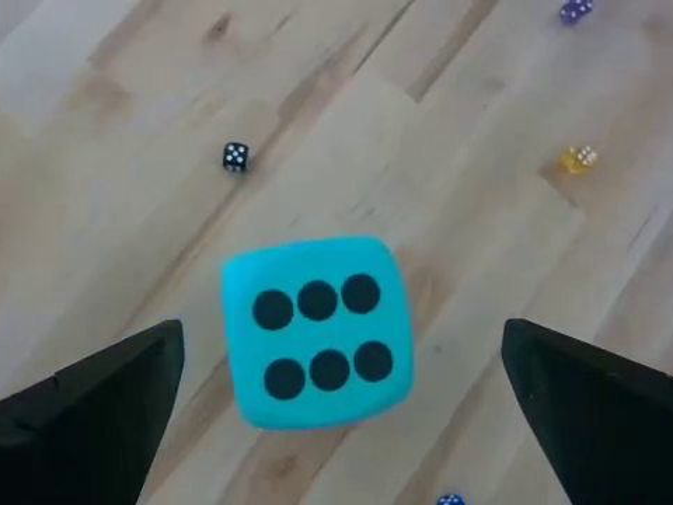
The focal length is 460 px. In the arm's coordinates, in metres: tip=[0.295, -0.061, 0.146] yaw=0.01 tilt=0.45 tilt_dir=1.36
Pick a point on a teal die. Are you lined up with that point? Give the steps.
Teal die: at (316, 300)
Spot straight below the gripper: (310, 319)
Offset right in the image: about 0.003 m
Offset up in the image: about 0.008 m
Image right, in the arm's axes = (cos(yaw), sin(yaw)) = (cos(0.01), sin(0.01)) = (1.000, 0.010)
Image up, in the arm's axes = (-sin(yaw), cos(yaw)) = (-0.010, 1.000)
Move = offset right * image right + offset up * image up = 0.003 * (1.000, 0.010) + 0.008 * (-0.010, 1.000) = (0.003, 0.008) m
New position = tip + move = (0.295, -0.061) + (0.003, 0.008) = (0.298, -0.053) m
Length of the move = sqrt(0.003^2 + 0.008^2) = 0.009 m
Lined up (within 0.02 m)? 0.009 < 0.02, so yes
